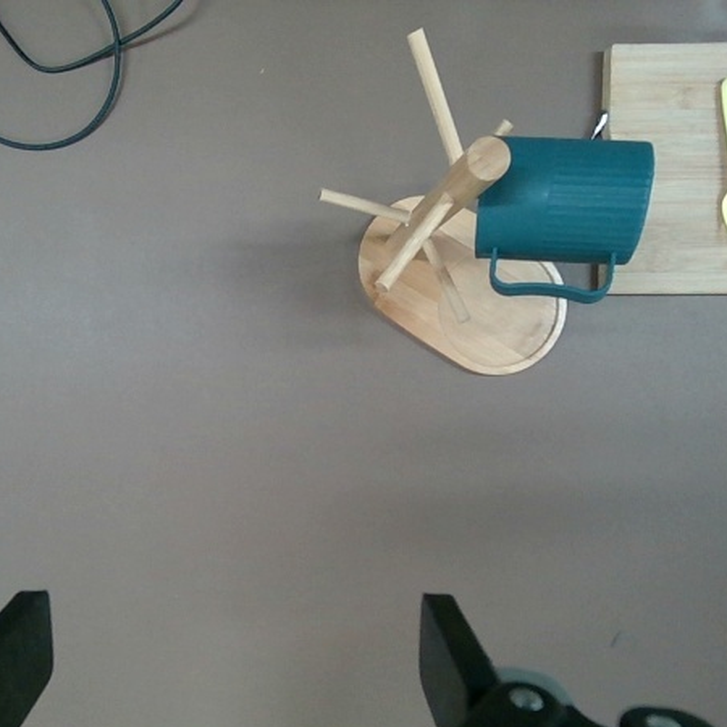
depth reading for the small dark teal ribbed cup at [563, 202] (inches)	15
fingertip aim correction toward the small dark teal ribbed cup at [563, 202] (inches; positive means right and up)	(7, 6)
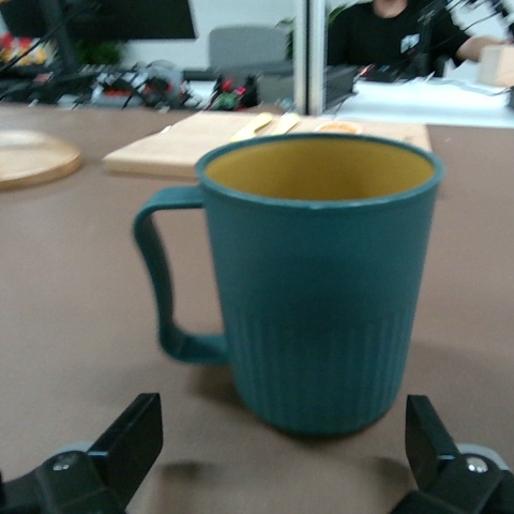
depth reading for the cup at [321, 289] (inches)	5
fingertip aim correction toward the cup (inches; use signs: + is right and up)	(1, 2)
